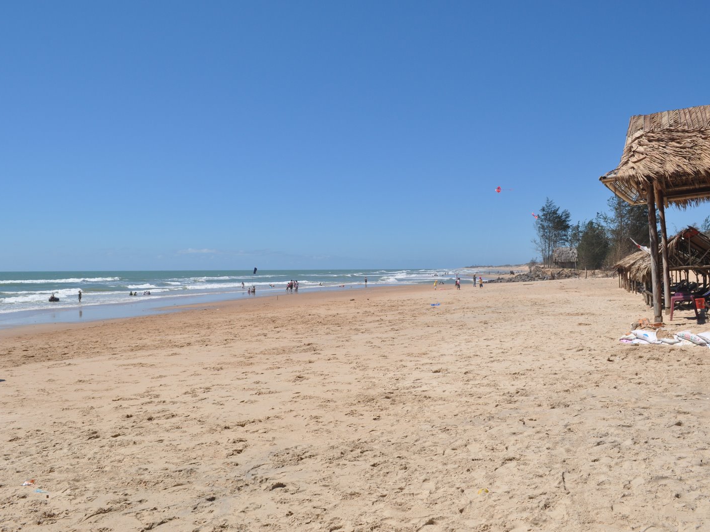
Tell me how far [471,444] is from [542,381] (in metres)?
2.14

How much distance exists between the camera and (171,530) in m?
3.02

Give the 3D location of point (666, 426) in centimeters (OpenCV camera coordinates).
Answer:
(258, 133, 398)

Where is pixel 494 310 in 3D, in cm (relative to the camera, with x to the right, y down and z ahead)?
(415, 131, 1440)

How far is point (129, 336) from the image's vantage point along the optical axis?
13.0 m

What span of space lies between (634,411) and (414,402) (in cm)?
211

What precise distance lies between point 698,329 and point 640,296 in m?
8.84

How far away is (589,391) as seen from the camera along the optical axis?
5160mm

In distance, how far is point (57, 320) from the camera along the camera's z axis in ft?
61.7

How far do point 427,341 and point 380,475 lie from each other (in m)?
5.84

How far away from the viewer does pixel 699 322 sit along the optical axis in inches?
313

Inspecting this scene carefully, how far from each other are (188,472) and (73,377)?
4.83 meters

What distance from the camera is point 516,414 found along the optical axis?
463cm

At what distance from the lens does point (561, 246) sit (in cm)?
5288

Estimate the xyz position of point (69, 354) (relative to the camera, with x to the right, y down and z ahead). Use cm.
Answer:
(-589, 183, 1022)

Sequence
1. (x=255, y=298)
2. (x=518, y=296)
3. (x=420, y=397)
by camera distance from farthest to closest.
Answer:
1. (x=255, y=298)
2. (x=518, y=296)
3. (x=420, y=397)

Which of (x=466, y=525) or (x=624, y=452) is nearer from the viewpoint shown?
(x=466, y=525)

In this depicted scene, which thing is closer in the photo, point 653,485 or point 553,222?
point 653,485

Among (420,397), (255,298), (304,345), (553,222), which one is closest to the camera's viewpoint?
(420,397)

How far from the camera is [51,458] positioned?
4175mm

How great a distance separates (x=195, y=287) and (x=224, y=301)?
67.7ft

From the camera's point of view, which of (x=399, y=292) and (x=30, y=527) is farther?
(x=399, y=292)

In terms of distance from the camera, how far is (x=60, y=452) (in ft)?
14.1
